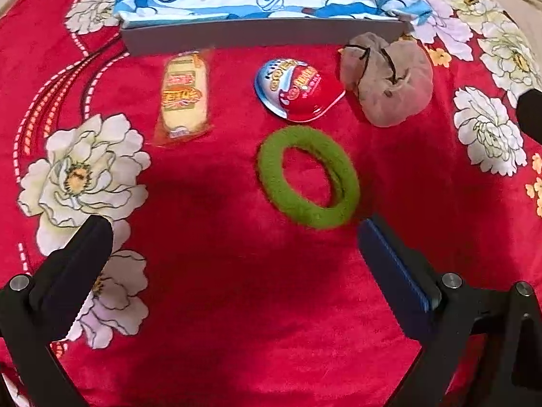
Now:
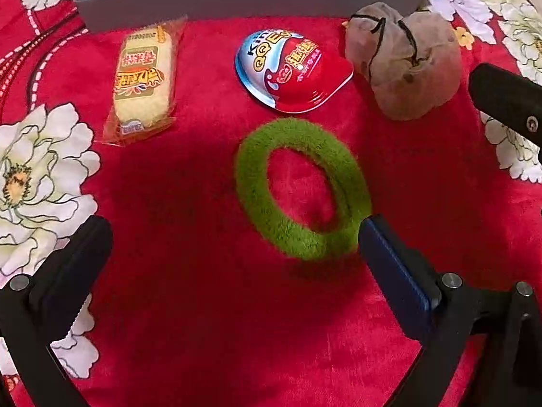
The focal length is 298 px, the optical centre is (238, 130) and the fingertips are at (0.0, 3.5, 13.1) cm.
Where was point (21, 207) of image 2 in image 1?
[82, 195]
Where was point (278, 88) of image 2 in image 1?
[288, 103]
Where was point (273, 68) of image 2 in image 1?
[285, 89]
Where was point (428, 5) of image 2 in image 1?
[411, 30]
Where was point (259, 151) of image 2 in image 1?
[275, 150]
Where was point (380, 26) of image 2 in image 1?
[366, 54]
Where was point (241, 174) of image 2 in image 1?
[262, 168]
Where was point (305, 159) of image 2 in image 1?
[309, 156]
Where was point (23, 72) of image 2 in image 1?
[76, 87]
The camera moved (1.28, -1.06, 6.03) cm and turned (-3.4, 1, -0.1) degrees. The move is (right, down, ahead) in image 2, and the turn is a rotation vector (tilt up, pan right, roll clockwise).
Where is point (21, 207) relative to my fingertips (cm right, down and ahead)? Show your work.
Match in image 1: (82, 195)
Lens distortion: too large to triangulate
Estimated depth ~ 15.3 cm
Right of the camera ~ -14.3 cm
Down from the camera ~ 5.1 cm
Offset = (right, down, depth) - fingertips = (-14.3, 5.1, 15.3) - (0.0, 3.5, 13.1) = (-14.3, 1.6, 2.2) cm
Would the fingertips close on that exact spot? no
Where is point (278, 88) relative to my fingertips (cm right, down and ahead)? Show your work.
Match in image 1: (288, 103)
Lens distortion: small
Without the rotation = (288, 103) rotated by (3.4, -1, 0.1) degrees = (283, 85)
Disparity in x = 283 - 278 = 5 px, too small to triangulate
Estimated depth ~ 17.9 cm
Right of the camera = (x - centre x) * depth / focal length = (278 - 238) * 17.9 / 298 = 2.4 cm
Down from the camera = (y - centre y) * depth / focal length = (88 - 130) * 17.9 / 298 = -2.5 cm
Offset = (right, down, depth) - fingertips = (2.4, -2.5, 17.9) - (0.0, 3.5, 13.1) = (2.4, -6.0, 4.8) cm
Would the fingertips close on that exact spot? no
